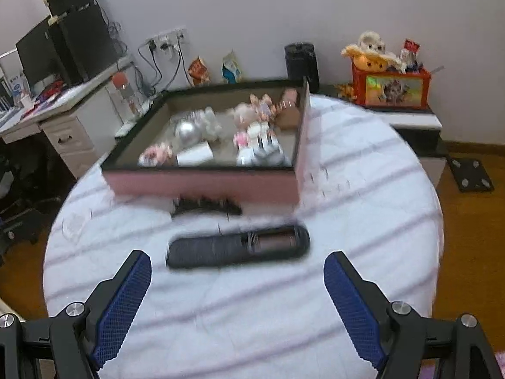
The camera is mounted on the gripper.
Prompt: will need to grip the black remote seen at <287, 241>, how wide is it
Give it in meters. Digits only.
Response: 0.034

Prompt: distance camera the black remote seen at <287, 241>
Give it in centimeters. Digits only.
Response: 25.6

